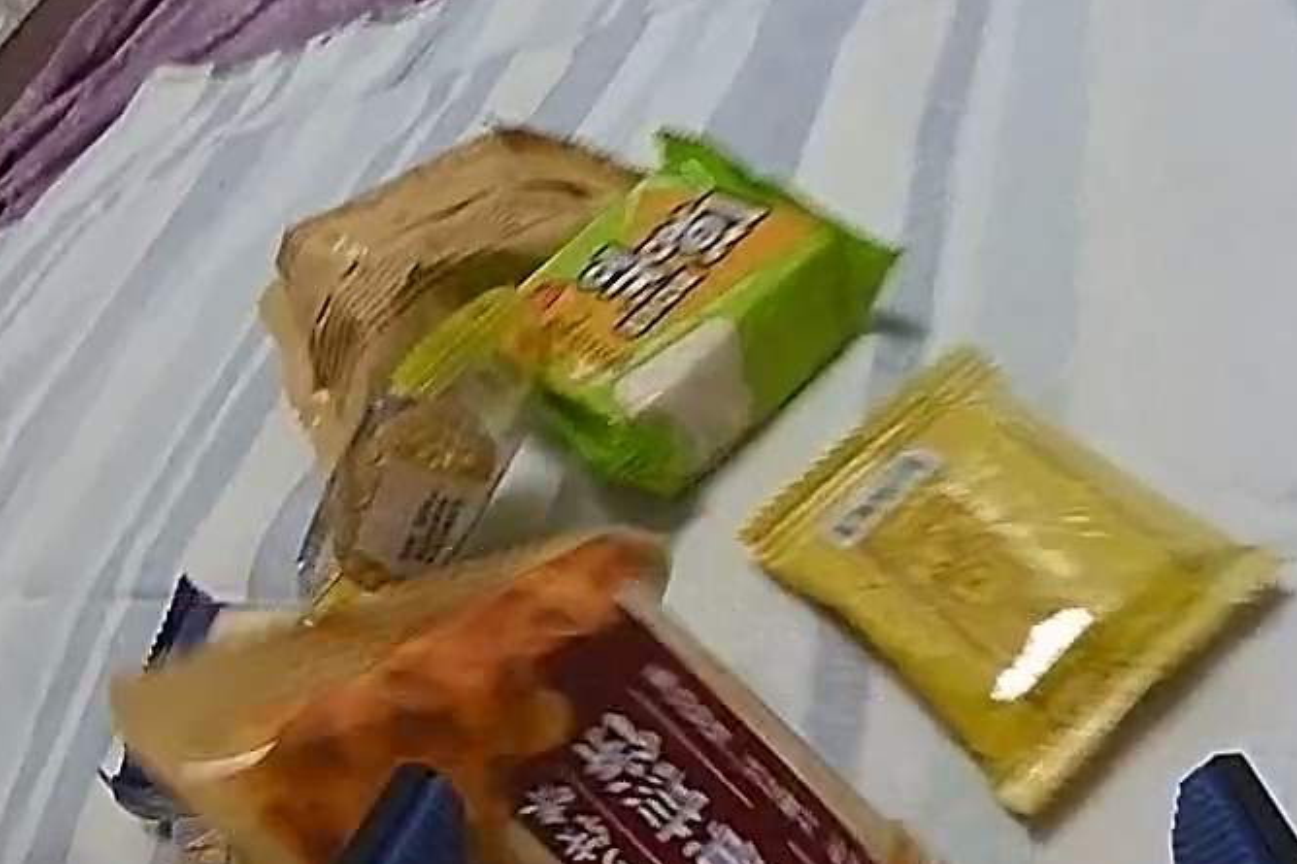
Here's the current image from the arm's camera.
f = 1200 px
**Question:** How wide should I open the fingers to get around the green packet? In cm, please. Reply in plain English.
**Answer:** Measured across, the green packet comes to 6.7cm.

